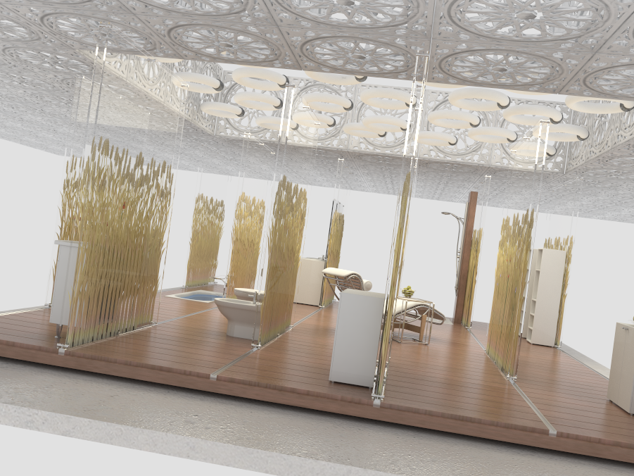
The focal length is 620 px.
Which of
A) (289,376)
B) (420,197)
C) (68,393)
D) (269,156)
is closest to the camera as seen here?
(68,393)

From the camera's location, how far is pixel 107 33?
4940 mm

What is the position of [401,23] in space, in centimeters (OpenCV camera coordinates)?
(63, -159, 464)

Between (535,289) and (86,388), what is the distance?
737cm

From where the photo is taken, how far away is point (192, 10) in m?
4.96

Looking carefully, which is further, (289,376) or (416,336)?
(416,336)

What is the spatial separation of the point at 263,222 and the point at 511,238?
16.4 ft

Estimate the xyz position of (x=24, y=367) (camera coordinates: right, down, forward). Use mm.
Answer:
(-2275, 1012, 4869)

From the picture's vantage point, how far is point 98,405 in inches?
163

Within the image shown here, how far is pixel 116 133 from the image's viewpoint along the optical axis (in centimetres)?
527

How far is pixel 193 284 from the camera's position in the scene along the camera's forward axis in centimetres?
1150

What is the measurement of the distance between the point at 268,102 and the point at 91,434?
6033mm

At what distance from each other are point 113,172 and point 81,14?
4.65 feet

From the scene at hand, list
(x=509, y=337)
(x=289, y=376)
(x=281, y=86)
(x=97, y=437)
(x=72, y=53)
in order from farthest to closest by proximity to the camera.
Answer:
(x=281, y=86)
(x=72, y=53)
(x=509, y=337)
(x=289, y=376)
(x=97, y=437)

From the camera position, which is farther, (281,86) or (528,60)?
(281,86)

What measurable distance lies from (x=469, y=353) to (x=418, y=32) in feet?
14.1

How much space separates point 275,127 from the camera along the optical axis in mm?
11040

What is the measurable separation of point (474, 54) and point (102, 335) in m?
3.97

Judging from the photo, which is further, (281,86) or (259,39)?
(281,86)

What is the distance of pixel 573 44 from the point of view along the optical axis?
4.63 meters

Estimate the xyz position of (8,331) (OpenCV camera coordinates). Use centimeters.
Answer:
(-265, 80, 537)

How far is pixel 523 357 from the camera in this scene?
7923mm

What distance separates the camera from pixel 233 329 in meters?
6.63
